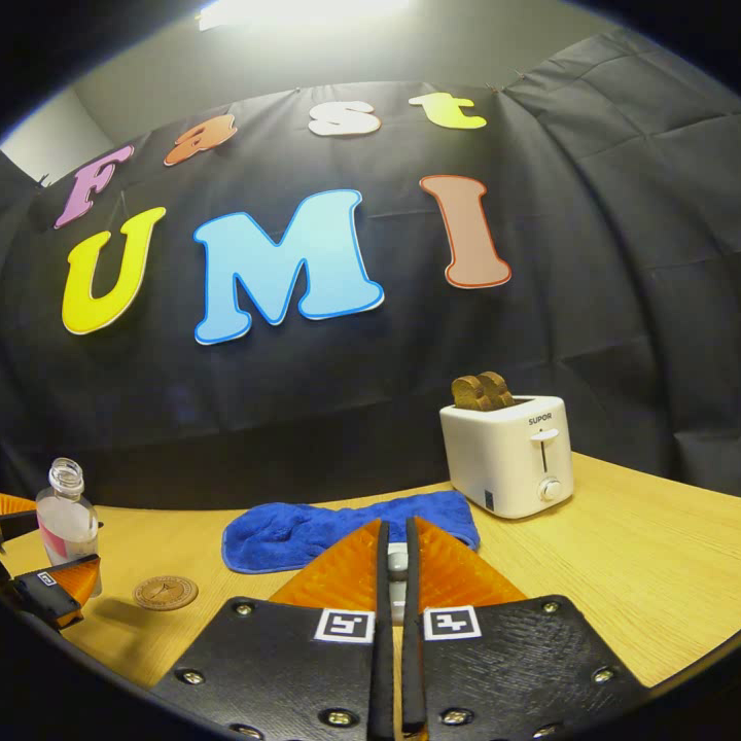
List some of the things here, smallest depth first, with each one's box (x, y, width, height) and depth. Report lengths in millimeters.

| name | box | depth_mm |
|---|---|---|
| blue cloth | [221, 490, 258, 84] | 292 |
| white toaster | [439, 395, 135, 124] | 294 |
| blue letter M | [193, 189, 191, 156] | 491 |
| brown letter I | [420, 175, 91, 113] | 538 |

